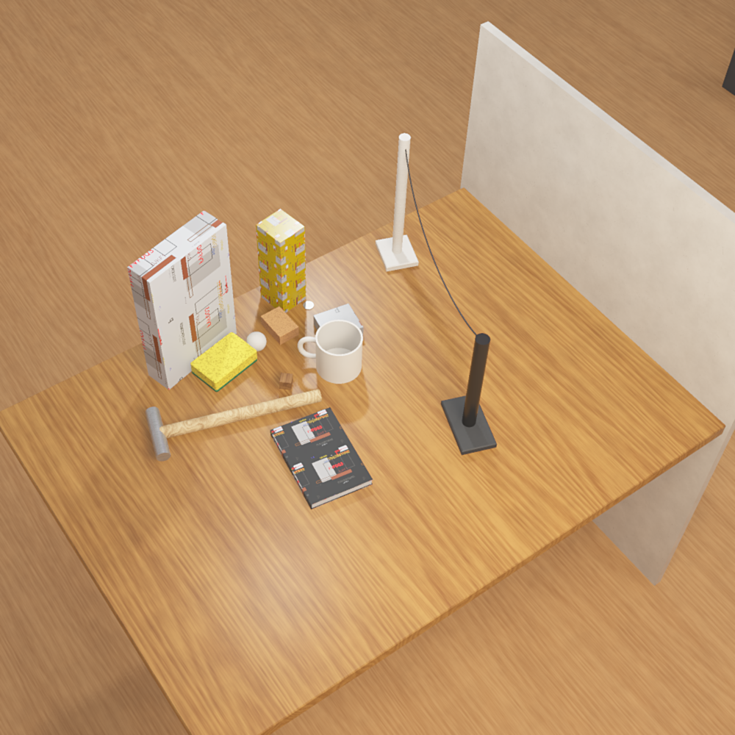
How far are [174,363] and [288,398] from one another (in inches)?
9.05

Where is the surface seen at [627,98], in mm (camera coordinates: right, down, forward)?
(890, -923, 3843)

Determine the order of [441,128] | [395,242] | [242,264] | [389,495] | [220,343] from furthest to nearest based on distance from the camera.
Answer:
[441,128], [242,264], [395,242], [220,343], [389,495]

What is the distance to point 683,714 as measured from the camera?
2.484m

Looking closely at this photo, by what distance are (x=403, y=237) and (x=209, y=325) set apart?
51.1 cm

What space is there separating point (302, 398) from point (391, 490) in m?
0.258

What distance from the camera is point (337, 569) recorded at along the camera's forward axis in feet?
6.438

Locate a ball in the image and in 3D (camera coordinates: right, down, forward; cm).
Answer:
(256, 340), at (-22.0, -5.3, 223.6)

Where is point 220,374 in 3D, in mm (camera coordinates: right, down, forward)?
(-286, 14, 2185)

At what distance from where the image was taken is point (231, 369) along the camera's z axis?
2.194 metres

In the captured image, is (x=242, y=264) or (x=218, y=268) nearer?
(x=218, y=268)

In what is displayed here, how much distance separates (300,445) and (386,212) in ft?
4.920

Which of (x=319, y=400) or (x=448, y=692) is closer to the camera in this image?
(x=319, y=400)

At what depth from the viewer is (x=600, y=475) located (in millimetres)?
2102

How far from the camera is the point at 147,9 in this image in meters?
4.085

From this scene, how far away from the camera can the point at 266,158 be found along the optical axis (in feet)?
11.801

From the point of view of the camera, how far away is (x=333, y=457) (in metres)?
2.090

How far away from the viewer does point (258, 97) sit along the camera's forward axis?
3789 millimetres

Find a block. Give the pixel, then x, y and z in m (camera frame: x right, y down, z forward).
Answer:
(286, 381), at (-0.159, 0.027, 2.190)
